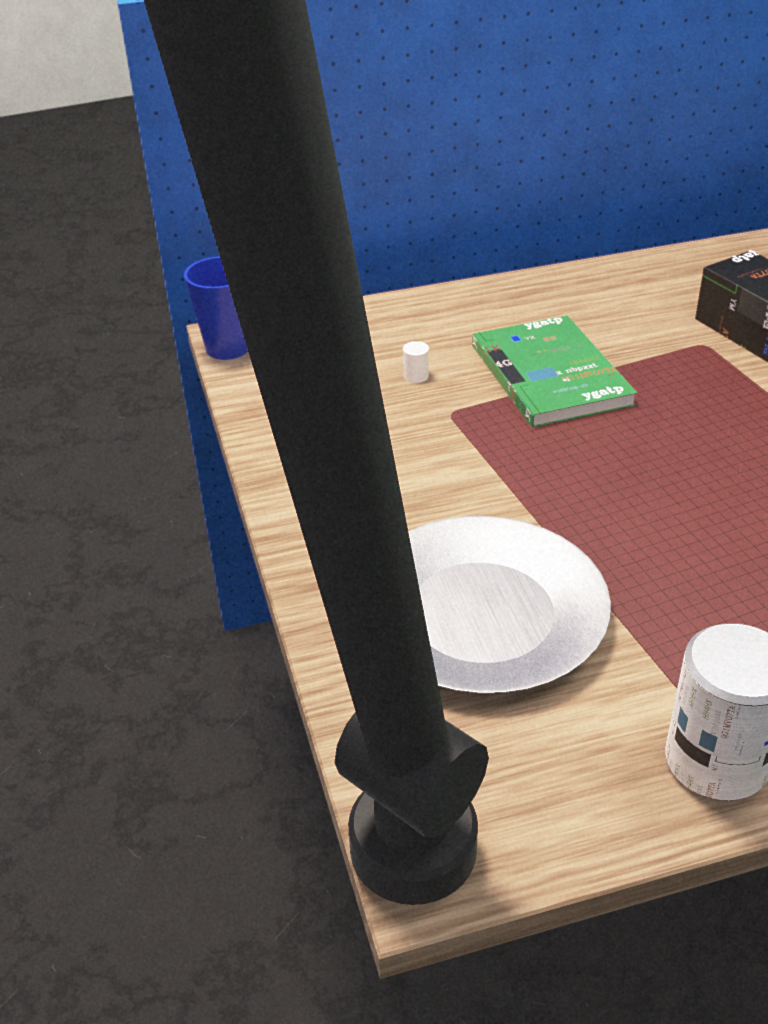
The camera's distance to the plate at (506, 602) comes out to ninety-five centimetres.
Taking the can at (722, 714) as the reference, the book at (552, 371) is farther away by forty-six centimetres.
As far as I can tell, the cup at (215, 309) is one hundred twenty-two centimetres from the camera.
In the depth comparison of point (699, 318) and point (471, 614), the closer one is point (471, 614).
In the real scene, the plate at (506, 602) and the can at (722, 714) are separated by twenty-five centimetres, point to point.
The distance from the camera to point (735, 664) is seventy-five centimetres.
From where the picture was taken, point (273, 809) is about one hundred fifty-four centimetres away.
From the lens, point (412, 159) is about one hundred forty centimetres away.
